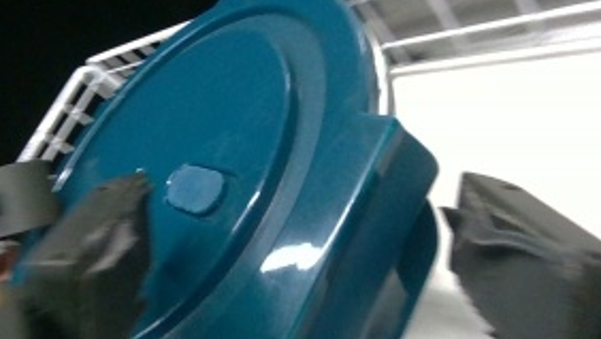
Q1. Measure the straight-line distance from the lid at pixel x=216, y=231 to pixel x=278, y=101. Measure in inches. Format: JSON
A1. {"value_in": 2.0}

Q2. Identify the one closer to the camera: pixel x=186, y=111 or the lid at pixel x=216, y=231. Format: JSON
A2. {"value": "lid at pixel x=216, y=231"}

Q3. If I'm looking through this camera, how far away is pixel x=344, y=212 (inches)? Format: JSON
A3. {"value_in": 3.5}

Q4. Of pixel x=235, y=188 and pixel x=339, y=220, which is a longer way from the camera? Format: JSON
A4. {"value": "pixel x=235, y=188"}

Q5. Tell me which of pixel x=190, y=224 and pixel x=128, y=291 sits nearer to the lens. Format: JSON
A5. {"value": "pixel x=128, y=291"}

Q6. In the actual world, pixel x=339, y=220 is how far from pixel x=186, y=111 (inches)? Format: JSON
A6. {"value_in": 4.9}

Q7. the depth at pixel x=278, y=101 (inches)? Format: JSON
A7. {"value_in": 5.9}

